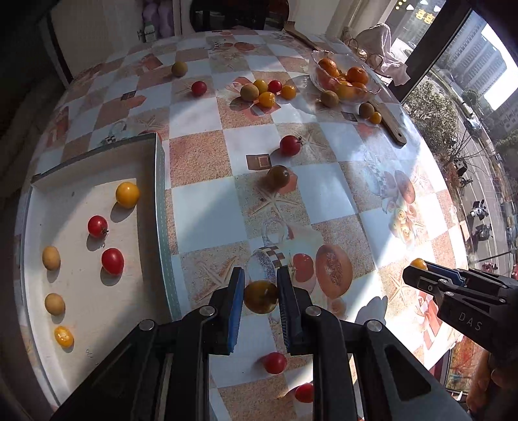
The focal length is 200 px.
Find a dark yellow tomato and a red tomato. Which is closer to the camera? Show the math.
Dark yellow tomato: at (260, 297), depth ≈ 11.2 cm
Red tomato: at (290, 145), depth ≈ 19.8 cm
Comparison: 11.2 < 19.8
Closer: dark yellow tomato
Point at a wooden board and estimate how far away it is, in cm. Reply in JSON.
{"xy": [390, 124], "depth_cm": 26.2}
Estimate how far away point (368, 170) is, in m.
0.228
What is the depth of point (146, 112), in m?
0.210
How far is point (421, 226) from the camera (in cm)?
21.8
